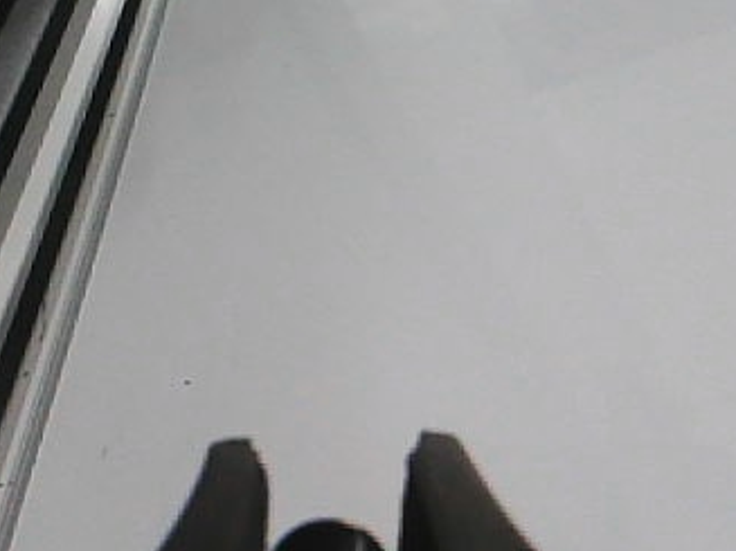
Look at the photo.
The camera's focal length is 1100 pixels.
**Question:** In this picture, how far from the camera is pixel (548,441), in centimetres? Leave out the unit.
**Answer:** 30.2

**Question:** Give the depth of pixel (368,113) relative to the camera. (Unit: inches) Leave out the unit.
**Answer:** 17.6

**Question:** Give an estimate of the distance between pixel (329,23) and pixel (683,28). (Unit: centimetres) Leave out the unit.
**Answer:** 17.8

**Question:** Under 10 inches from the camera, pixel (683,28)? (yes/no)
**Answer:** No.

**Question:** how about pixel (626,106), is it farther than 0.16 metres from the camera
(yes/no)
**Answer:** Yes.

